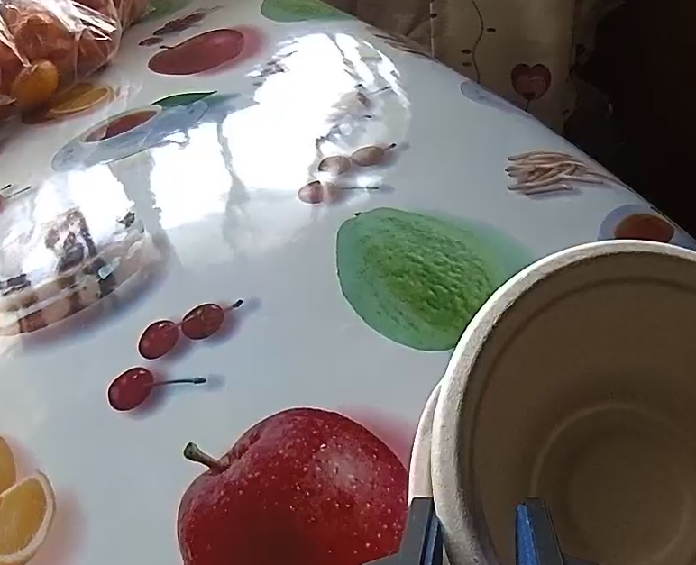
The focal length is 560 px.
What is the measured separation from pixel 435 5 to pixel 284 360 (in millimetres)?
450

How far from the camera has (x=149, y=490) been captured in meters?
0.180

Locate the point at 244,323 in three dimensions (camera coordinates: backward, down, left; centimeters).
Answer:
(-23.1, 1.6, 4.4)

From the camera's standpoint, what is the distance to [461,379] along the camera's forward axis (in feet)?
0.405

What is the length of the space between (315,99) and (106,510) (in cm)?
28.0

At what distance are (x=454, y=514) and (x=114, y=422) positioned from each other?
0.486 ft

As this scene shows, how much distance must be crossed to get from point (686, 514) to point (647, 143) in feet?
3.084

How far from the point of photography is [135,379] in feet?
0.696

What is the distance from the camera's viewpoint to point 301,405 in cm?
20.4

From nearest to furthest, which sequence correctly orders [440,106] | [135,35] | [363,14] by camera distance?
[440,106], [135,35], [363,14]

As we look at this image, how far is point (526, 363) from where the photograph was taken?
5.76 inches

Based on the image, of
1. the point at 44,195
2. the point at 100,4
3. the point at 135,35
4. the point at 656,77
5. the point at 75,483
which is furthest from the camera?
the point at 656,77

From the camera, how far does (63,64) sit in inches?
15.18

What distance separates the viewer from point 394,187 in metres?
0.292

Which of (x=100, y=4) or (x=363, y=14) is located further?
(x=363, y=14)

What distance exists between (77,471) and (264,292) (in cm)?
11.0

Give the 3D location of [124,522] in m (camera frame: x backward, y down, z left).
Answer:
(-0.171, 0.079, 0.083)

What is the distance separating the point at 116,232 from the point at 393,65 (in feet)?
0.752

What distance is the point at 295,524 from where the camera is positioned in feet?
0.563

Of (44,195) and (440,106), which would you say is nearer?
(44,195)

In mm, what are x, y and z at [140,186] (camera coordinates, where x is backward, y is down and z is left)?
(-301, -57, 121)

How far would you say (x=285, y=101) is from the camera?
36.1cm

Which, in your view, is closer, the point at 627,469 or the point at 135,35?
the point at 627,469
